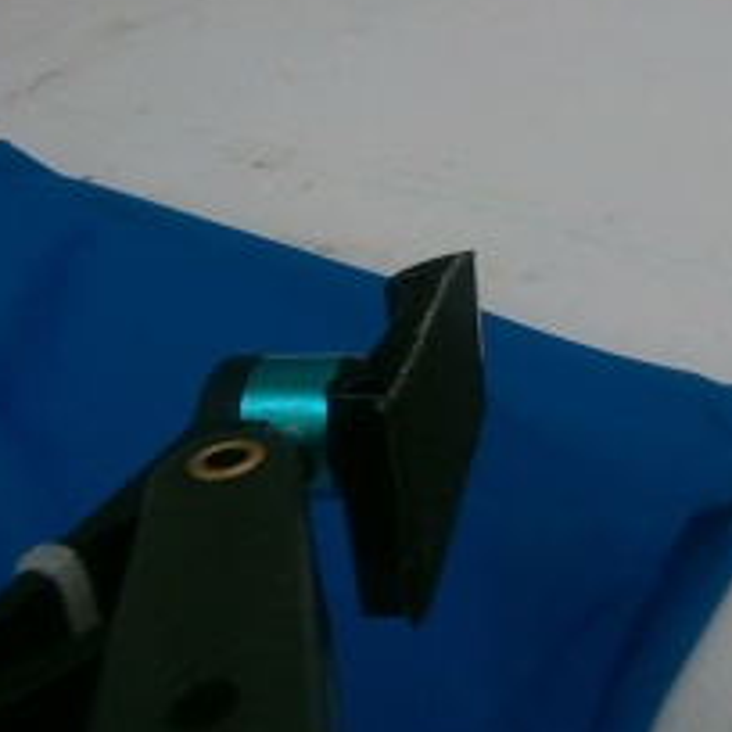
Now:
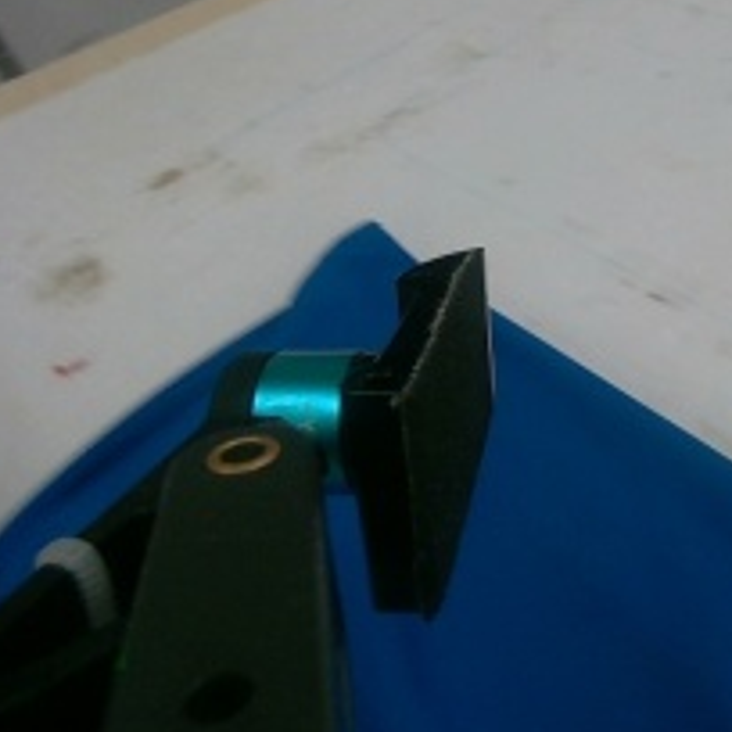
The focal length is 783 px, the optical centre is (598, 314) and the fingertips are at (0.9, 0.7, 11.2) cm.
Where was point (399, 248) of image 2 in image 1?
[30, 159]
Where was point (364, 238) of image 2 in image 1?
out of view
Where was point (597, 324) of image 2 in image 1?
[206, 188]
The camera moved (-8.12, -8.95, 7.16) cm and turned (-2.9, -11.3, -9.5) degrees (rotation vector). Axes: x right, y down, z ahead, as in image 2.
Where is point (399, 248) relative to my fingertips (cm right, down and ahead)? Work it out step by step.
In image 1: (30, 159)
Lens distortion: small
With the camera's turn undone = (30, 159) rotated by (2.9, 11.3, 9.5) degrees = (264, 65)
Shift in y = 65 - 248 = -183 px
Pixels from centre = 65 - 314 = -249 px
Depth = (focal length × move down - pixels from centre × move ahead) / shift = (783 × (-8.95) - (-249) × 7.16) / (-183) = (-7007.85 - (-1782.84)) / (-183) = -5225.01 / (-183) = 28.6 cm
Right of the camera = (x - centre x) × depth / focal length = (399 - 598) × 28.6 / 783 = -7.3 cm
Down from the camera = (y - centre y) × depth / focal length = (248 - 314) × 28.6 / 783 = -2.4 cm
From the fingertips = (right, down, depth) - fingertips = (-7.3, -2.4, 28.6) - (0.9, 0.7, 11.2) = (-8.2, -3.1, 17.4) cm
Between the fingers? no
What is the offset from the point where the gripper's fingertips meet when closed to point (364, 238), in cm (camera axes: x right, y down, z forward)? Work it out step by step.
In image 1: out of view, so can't triangulate
Depth by eye ≈ 28.5 cm
Right of the camera = (x - centre x) × depth / focal length = (364 - 598) × 28.5 / 783 = -8.5 cm
Down from the camera = (y - centre y) × depth / focal length = (238 - 314) × 28.5 / 783 = -2.8 cm
From the fingertips = (right, down, depth) - fingertips = (-8.5, -2.8, 28.5) - (0.9, 0.7, 11.2) = (-9.4, -3.5, 17.3) cm
Between the fingers? no
